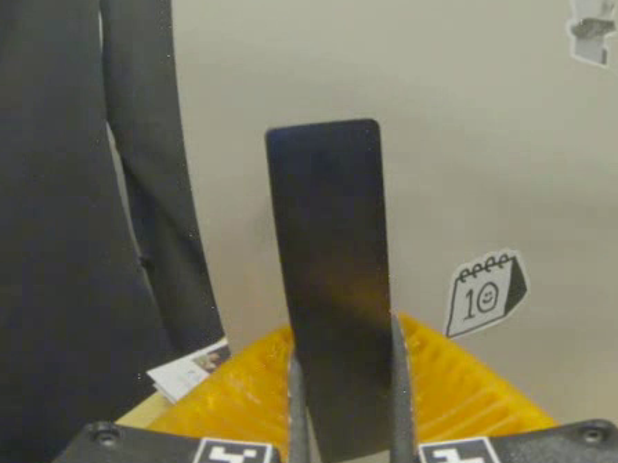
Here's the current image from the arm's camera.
| the spot at <132, 225> distance from lens | 42.1 inches |
| the spot at <282, 206> observed depth | 4.7 inches |
| closest to lens, the spot at <447, 407> or the black handle near <328, 264> | the spot at <447, 407> |
| the spot at <343, 286> distance from lens | 5.1 inches |
| lens-to-spot at <33, 237> distance | 34.5 inches |
| the spot at <14, 284> z distance from camera | 33.3 inches |
| the spot at <64, 145> z distance from camera | 35.7 inches |
| spatial distance the black handle near <328, 264> to the spot at <33, 237> | 38.5 inches |
